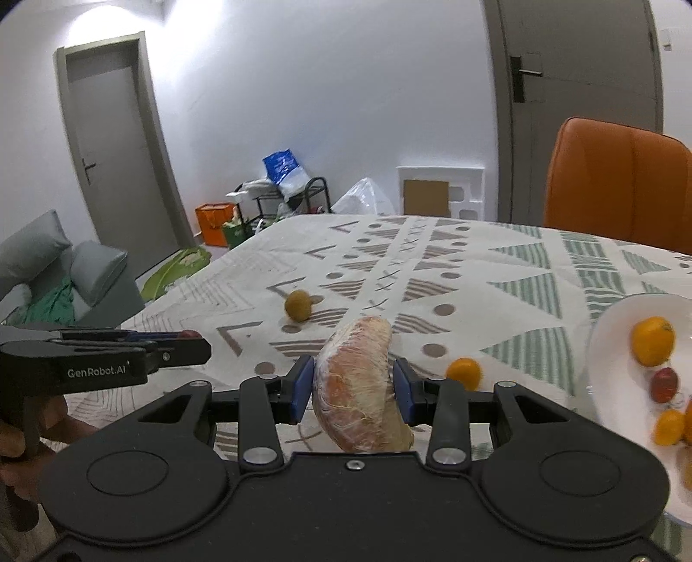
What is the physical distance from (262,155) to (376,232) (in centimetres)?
186.3

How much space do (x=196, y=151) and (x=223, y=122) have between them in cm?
43.7

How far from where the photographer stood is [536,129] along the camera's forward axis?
1.20 metres

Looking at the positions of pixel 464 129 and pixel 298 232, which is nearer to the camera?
pixel 298 232

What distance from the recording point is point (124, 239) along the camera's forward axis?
6.786 feet

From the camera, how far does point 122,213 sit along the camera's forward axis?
201.2 cm

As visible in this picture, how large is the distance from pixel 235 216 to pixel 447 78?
1.61 meters

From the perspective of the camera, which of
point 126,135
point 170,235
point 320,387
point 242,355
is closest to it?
point 320,387

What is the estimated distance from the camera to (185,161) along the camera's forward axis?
92.10 inches

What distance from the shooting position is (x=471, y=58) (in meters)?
1.16

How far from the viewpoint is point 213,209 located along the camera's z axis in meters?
2.26

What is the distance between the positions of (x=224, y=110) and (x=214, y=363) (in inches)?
89.27

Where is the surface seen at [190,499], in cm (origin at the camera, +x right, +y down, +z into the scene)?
(-2.8, 3.6, 4.0)

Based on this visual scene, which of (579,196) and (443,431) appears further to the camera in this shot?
(579,196)

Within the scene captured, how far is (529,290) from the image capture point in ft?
0.90

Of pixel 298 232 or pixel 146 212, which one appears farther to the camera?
pixel 146 212

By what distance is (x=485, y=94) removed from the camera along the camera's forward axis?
4.050 feet

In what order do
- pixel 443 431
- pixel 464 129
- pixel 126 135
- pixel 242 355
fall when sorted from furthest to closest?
1. pixel 126 135
2. pixel 464 129
3. pixel 242 355
4. pixel 443 431

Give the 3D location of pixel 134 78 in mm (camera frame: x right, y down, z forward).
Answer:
(-1795, -1691, 1739)

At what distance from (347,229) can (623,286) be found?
1.224ft

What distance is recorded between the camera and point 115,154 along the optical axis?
183.7cm

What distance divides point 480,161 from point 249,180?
1.56 m

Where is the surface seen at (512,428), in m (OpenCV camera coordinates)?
(0.037, 0.033, 0.063)
